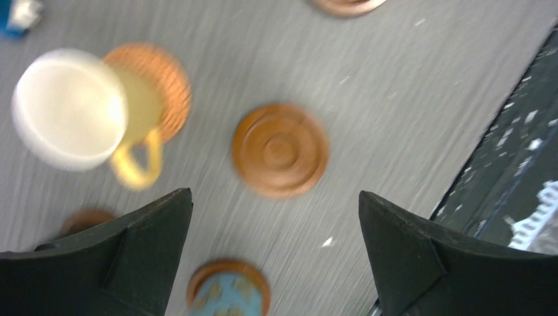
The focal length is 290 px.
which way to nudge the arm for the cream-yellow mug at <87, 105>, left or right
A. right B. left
B.
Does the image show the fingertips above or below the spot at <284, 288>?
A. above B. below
A.
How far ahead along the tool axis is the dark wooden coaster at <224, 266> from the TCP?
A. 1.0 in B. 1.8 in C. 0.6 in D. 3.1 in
B.
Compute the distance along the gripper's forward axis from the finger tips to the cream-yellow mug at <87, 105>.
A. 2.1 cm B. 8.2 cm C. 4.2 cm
B.
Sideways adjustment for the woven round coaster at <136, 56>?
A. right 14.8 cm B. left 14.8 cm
B.
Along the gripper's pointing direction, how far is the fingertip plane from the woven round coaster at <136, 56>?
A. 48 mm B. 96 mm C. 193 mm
C.
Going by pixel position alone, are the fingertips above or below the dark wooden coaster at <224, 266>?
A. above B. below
A.
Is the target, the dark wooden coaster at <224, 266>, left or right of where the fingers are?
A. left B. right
A.
